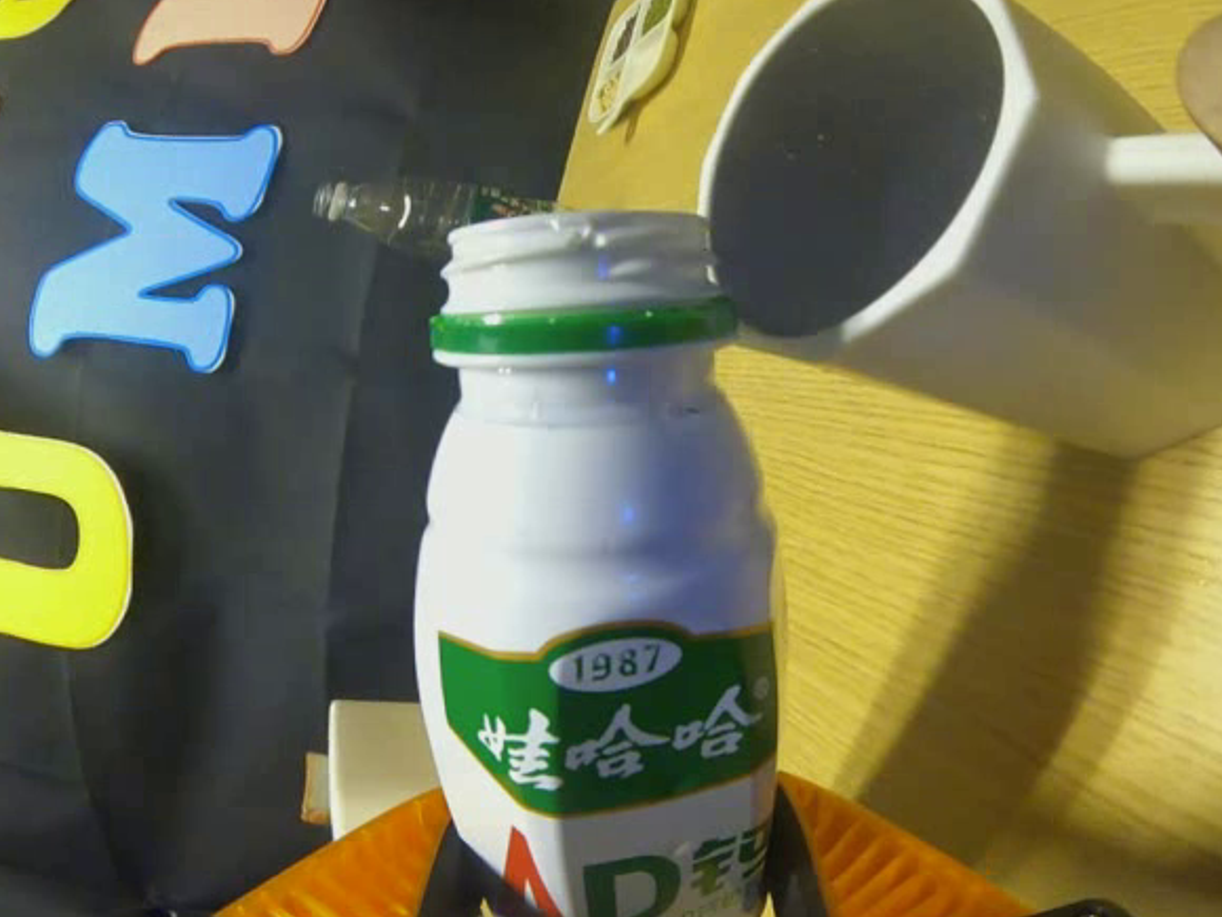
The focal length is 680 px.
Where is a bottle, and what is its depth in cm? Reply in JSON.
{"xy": [601, 673], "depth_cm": 8.3}
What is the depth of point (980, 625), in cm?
17.2
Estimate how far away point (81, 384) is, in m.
0.586
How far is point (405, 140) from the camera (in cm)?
70.0
